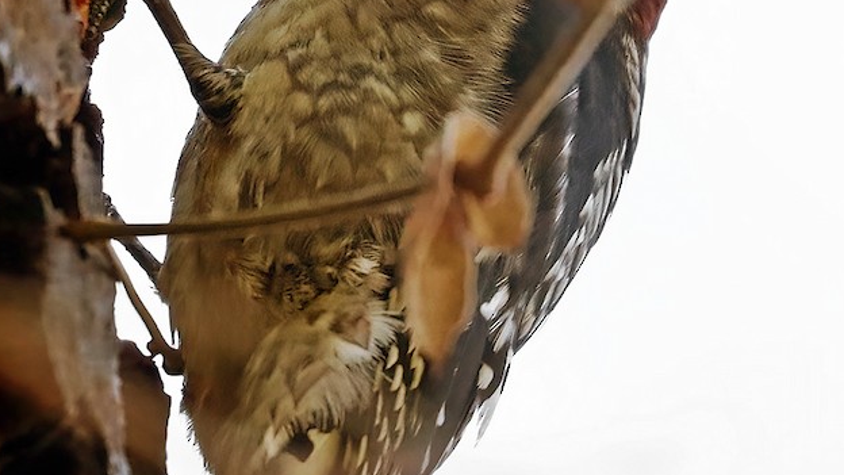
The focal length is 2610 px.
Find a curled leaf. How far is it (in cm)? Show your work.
Location: (457, 229)
Edges: (425, 356), (487, 125)
Size in pixels = √((487 − 425)² + (356 − 125)²) = 239 px
Real size ≈ 4.7 cm
Depth = focal length × real size ÷ size in pixels = 2610 × 4.7 ÷ 239 = 51.3 cm
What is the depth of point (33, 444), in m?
0.581
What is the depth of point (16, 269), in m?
0.594
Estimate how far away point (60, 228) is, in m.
0.606
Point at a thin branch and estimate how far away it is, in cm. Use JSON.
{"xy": [549, 72], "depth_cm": 49.8}
